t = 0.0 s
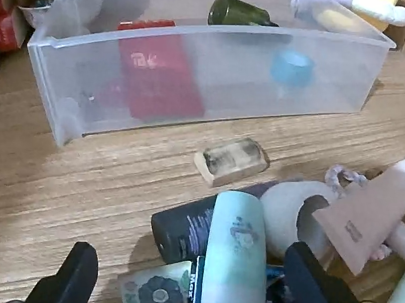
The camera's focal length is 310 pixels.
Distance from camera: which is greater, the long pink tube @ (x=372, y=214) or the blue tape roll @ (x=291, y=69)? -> the blue tape roll
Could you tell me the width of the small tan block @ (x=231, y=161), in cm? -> 2.5 centimeters
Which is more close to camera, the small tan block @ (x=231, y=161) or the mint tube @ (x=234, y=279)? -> the mint tube
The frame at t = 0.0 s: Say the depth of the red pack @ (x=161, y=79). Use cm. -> 18.4 centimeters
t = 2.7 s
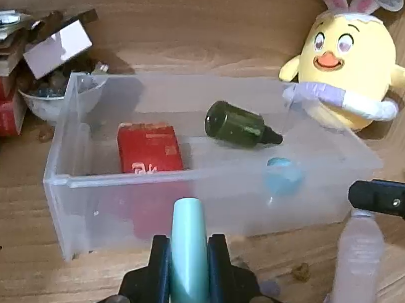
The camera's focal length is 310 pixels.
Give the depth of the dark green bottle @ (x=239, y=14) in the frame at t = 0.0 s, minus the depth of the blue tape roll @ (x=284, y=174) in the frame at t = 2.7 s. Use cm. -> 7.1 centimeters
